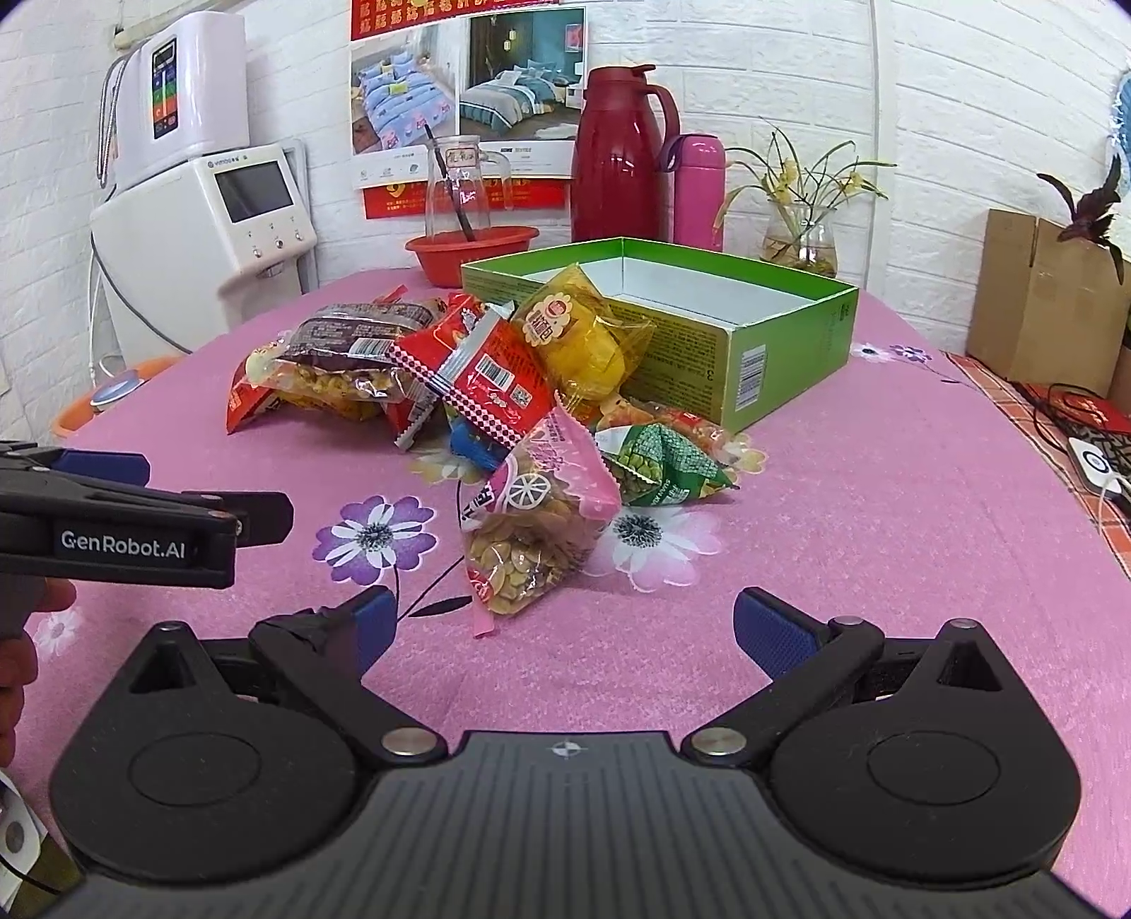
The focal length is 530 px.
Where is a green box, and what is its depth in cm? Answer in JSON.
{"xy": [748, 333], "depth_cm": 27.2}
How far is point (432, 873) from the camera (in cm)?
3.6
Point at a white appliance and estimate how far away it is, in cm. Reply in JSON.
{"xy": [198, 247], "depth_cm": 63.6}
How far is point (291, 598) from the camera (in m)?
0.205
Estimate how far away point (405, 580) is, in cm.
21.6
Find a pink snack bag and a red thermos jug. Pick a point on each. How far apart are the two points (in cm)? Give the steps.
Pink snack bag: at (539, 514), depth ≈ 18.2 cm
Red thermos jug: at (618, 193), depth ≈ 61.5 cm
Difference across the image ≈ 36.8 cm
Depth difference = 61.5 − 18.2 = 43.3 cm
Straight-line distance = √(difference across the image² + depth difference²) = √(36.8² + 43.3²) = 56.8 cm
